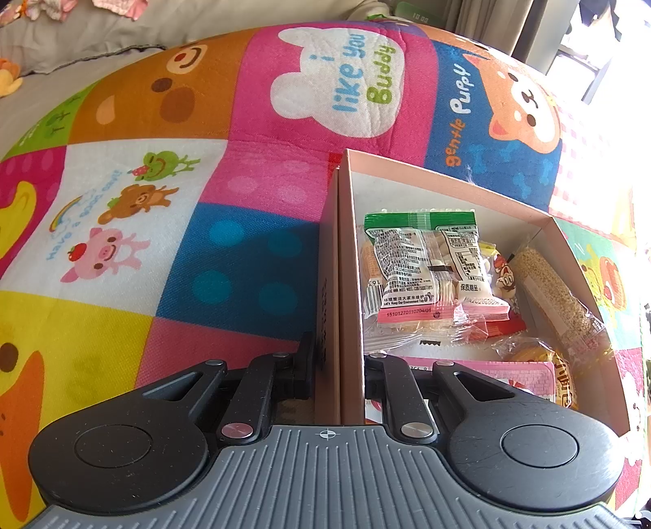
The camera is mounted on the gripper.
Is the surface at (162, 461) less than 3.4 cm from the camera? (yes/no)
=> No.
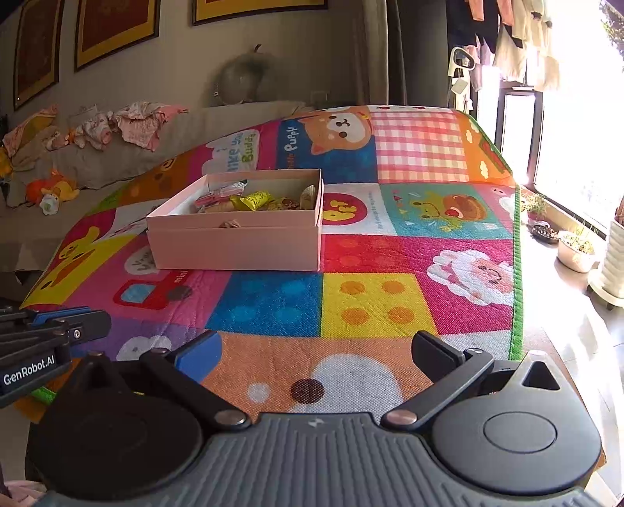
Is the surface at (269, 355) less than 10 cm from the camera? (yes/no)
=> No.
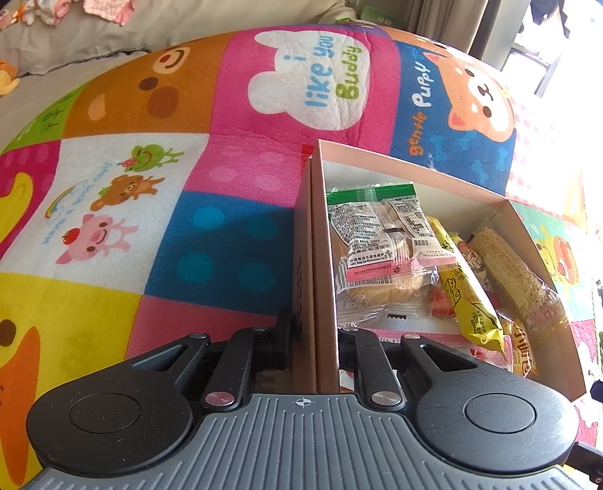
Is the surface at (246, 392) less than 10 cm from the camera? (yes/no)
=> Yes.
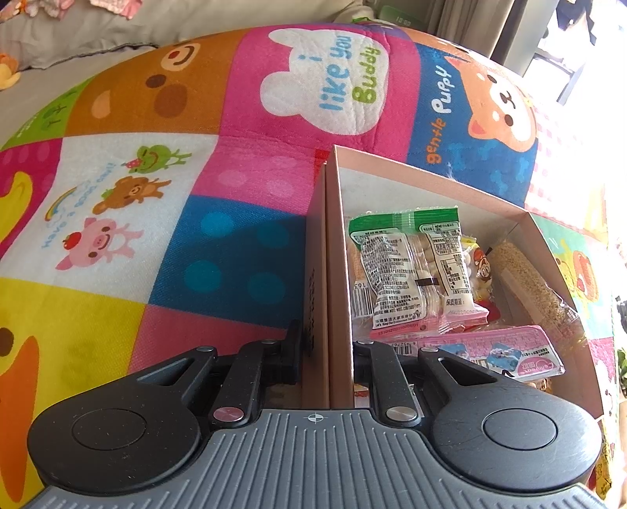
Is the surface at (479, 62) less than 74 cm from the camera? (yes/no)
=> Yes.
